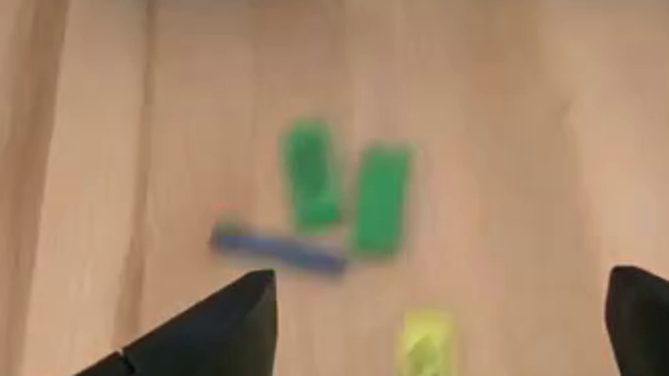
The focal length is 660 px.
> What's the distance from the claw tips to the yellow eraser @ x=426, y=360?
I estimate 5.8 in.
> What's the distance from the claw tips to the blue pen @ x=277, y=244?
I estimate 6.6 in.
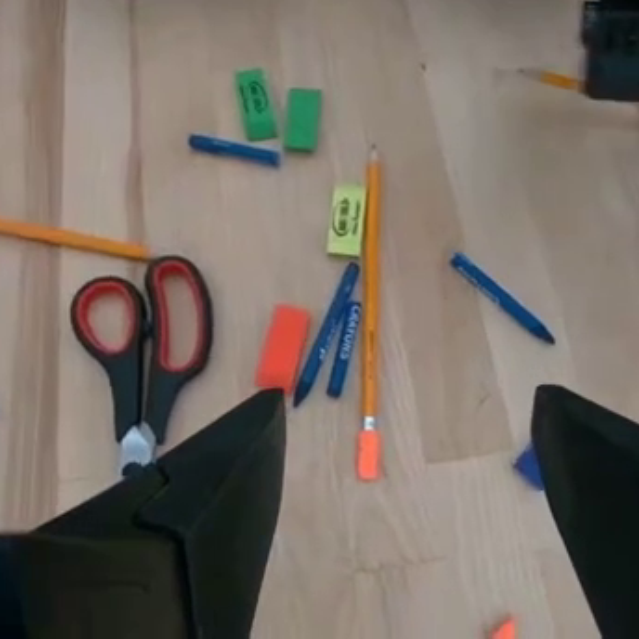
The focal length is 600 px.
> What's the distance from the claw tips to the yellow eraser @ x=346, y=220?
I estimate 10.1 in.
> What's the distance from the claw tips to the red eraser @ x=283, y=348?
I estimate 8.7 in.
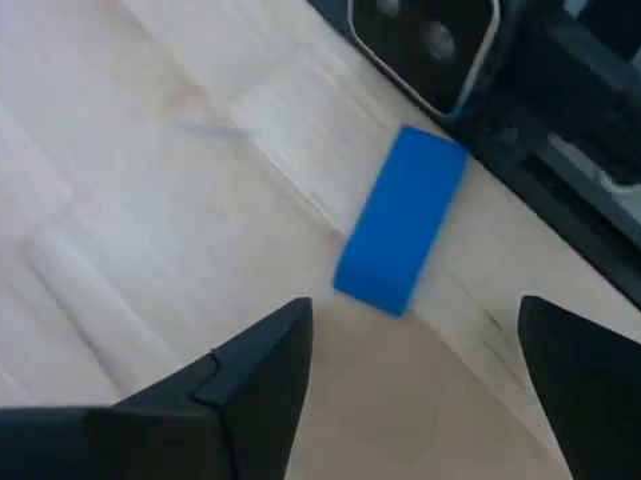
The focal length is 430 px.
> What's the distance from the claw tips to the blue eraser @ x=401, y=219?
I estimate 1.1 in.
